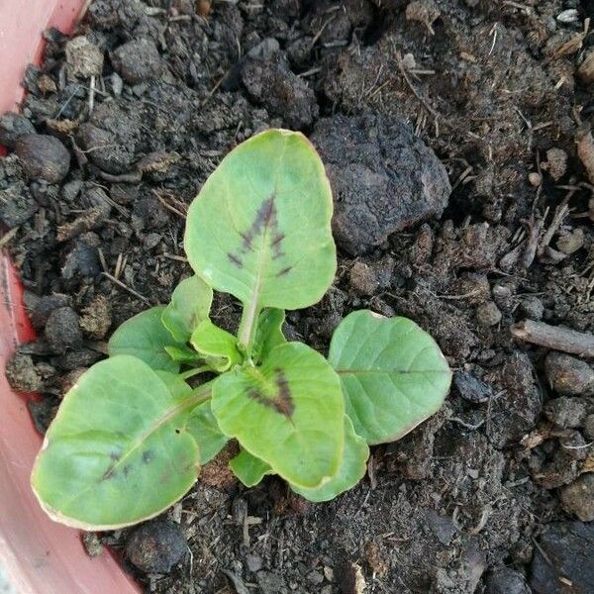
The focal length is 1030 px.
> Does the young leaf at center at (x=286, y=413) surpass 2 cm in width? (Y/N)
Y
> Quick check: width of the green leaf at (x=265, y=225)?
~3.3 cm
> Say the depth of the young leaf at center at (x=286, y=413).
~22.4 cm
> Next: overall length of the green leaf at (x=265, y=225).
~5.0 cm
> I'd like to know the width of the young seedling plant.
~8.5 cm
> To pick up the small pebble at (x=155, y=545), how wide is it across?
~1.3 cm
